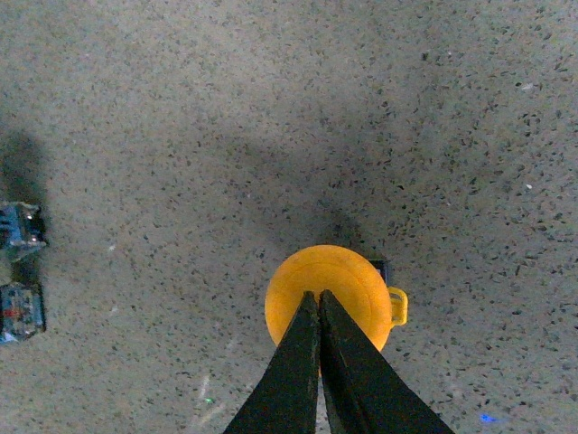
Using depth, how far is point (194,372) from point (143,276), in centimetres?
6.0 cm

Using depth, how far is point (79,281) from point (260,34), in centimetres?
17.7 cm

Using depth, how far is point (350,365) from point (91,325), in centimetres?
19.4 cm

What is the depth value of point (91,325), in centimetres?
21.1 cm

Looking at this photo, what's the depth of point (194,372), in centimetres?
18.8 cm

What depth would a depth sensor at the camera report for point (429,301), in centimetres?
15.4 cm

